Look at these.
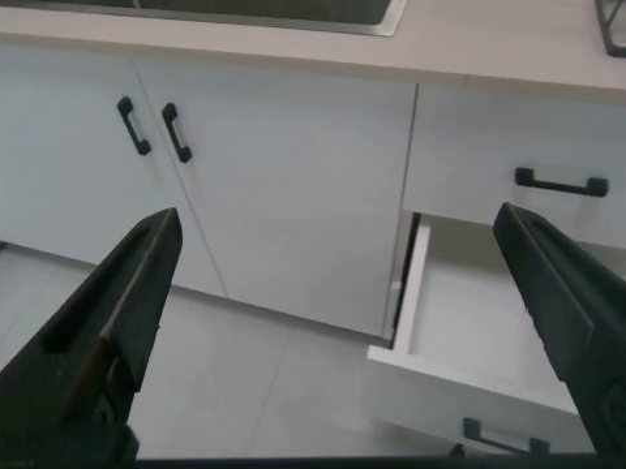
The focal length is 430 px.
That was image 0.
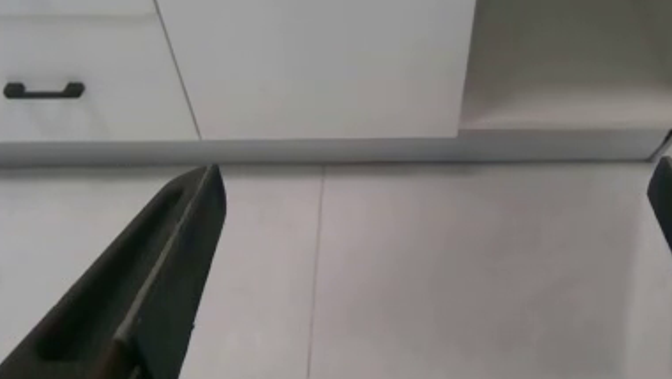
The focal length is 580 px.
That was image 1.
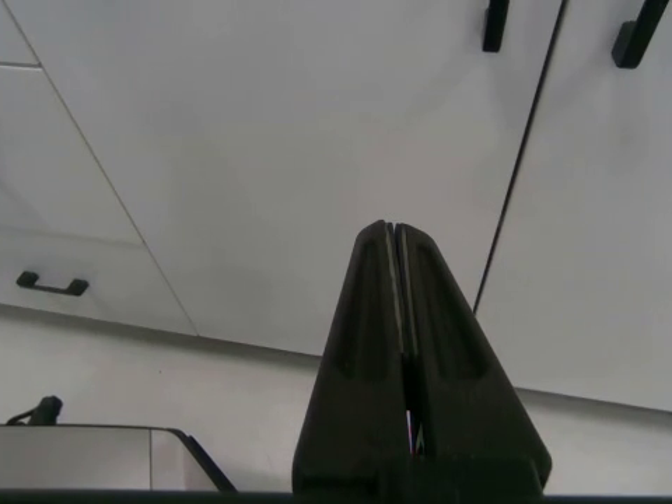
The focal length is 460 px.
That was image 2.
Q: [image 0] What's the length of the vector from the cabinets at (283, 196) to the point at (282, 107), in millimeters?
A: roughly 174mm
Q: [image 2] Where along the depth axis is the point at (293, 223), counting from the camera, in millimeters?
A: roughly 467mm
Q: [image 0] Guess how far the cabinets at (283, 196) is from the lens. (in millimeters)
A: roughly 707mm
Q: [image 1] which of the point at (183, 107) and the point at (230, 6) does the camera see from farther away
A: the point at (183, 107)
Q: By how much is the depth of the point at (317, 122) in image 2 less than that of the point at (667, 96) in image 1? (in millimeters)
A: 443mm
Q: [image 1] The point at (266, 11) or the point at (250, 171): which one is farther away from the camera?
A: the point at (250, 171)
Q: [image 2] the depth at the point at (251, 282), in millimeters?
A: roughly 561mm
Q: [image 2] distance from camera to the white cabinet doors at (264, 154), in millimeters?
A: roughly 405mm
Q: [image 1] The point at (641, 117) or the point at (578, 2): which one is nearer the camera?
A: the point at (641, 117)
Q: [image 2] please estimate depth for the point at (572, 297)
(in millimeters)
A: roughly 470mm
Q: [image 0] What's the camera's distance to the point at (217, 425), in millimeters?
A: roughly 966mm
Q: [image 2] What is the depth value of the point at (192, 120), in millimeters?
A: roughly 391mm
